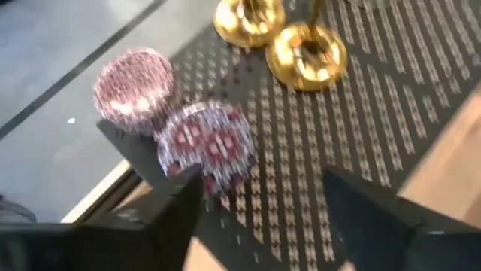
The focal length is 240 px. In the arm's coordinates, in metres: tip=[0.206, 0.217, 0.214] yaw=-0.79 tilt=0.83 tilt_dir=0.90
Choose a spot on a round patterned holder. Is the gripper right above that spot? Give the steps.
Round patterned holder: pixel (204, 138)
Spot straight below the gripper: (269, 210)
Error right in the image ≈ -0.037 m
Error up in the image ≈ 0.035 m
Image right, in the arm's axes = (cos(yaw), sin(yaw)) = (cos(-0.79), sin(-0.79)) = (0.704, -0.710)
Image up, in the arm's axes = (-sin(yaw), cos(yaw)) = (0.710, 0.704)
Move = error right × image right + error up × image up = -0.037 × (0.704, -0.710) + 0.035 × (0.710, 0.704) = (-0.001, 0.051) m
Goal = tip + move = (0.206, 0.217) + (-0.001, 0.051) = (0.205, 0.268) m
Distance to move = √((-0.001)² + 0.051²) = 0.051 m
Lined up (within 0.02 m)? 0.051 ≥ 0.02, so no
